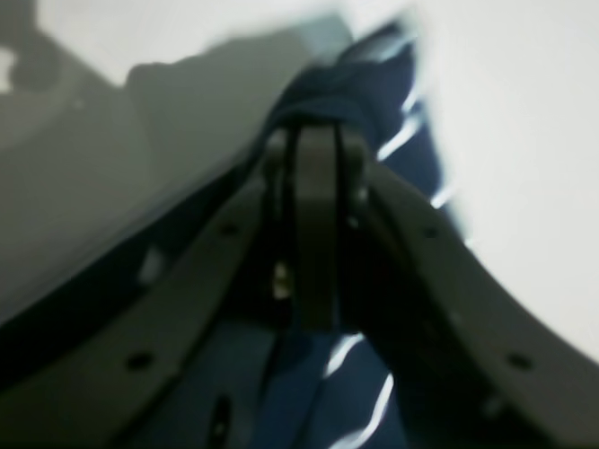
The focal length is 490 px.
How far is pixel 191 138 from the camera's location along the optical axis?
16.9 centimetres

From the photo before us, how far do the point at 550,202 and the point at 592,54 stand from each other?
0.207ft

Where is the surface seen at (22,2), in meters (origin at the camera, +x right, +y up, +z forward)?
(-0.080, 0.065, 0.150)

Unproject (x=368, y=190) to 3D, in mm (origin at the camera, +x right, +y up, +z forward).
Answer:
(13, 6, 90)

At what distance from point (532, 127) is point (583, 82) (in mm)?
28

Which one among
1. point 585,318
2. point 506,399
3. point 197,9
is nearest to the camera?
point 506,399

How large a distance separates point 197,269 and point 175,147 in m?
0.102

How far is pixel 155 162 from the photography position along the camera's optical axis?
0.558 ft

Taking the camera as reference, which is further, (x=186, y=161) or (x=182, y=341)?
(x=186, y=161)

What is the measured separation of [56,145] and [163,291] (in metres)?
0.113

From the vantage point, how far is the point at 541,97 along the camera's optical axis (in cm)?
18.4

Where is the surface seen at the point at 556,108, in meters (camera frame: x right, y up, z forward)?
(0.105, 0.047, 0.187)

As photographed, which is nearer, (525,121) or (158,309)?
(158,309)

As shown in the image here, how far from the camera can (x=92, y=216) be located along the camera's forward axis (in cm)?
17.3

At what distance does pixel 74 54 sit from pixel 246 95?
0.172 feet

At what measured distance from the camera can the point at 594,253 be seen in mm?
211

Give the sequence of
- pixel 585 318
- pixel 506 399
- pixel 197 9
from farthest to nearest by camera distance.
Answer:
pixel 585 318 > pixel 197 9 > pixel 506 399

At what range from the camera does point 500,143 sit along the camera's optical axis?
18.8 cm

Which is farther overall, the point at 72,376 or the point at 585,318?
the point at 585,318

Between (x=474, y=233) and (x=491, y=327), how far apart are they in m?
0.145

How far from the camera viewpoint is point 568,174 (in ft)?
0.646

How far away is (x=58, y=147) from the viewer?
0.539 ft

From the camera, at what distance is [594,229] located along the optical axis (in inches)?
8.16
